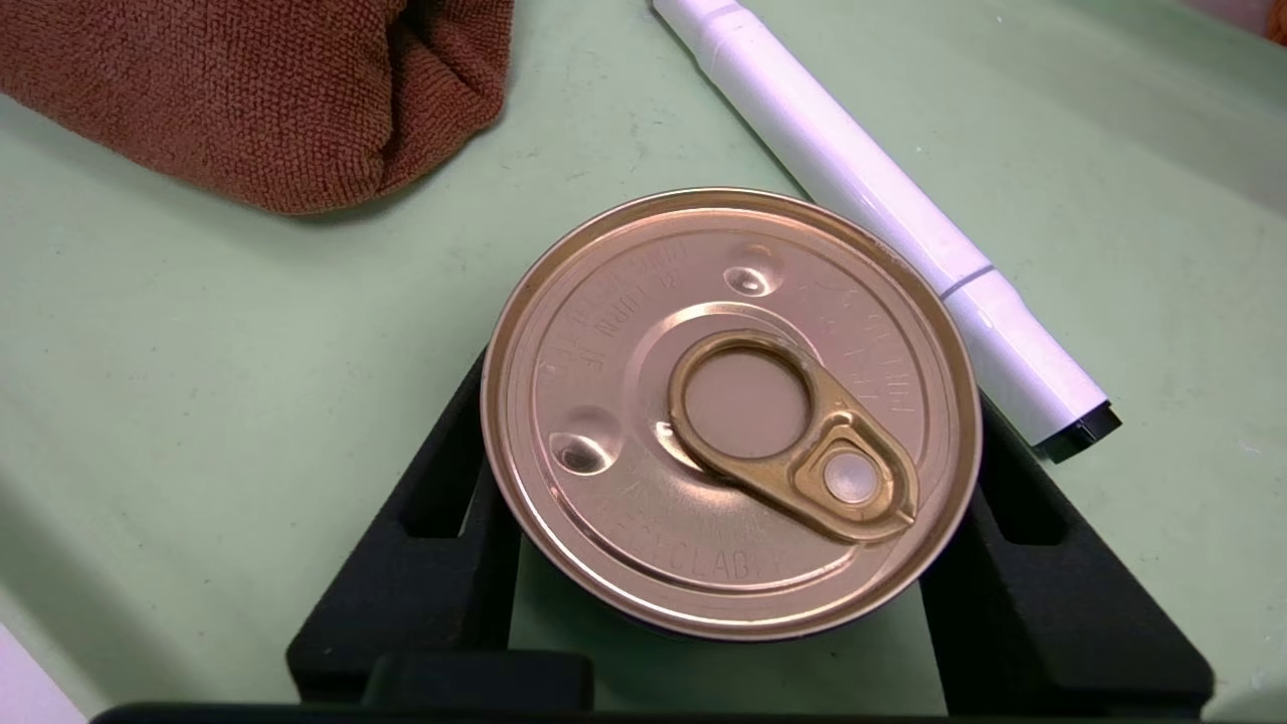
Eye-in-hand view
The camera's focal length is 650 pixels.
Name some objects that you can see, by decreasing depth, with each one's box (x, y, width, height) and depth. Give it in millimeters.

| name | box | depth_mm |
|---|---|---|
| white marker pen | [653, 0, 467, 462] | 118 |
| brown cloth towel | [0, 0, 513, 214] | 113 |

